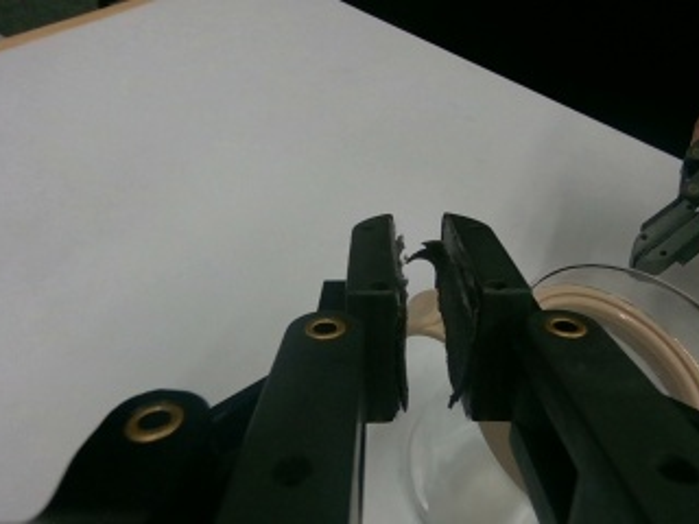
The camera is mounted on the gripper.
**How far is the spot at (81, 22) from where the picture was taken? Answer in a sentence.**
I'd say 37.8 centimeters.

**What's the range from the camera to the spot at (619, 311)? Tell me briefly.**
Roughly 15.7 centimeters from the viewpoint.

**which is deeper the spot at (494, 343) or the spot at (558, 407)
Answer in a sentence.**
The more distant is the spot at (494, 343).

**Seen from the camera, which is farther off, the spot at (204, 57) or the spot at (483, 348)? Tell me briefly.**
The spot at (204, 57), I'd say.

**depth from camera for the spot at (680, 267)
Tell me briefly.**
Somewhere near 34.0 centimeters.

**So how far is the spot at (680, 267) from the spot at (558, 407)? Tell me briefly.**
Roughly 36.0 centimeters in a straight line.

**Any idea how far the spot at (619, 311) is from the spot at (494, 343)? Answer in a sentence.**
It's about 10.4 centimeters.

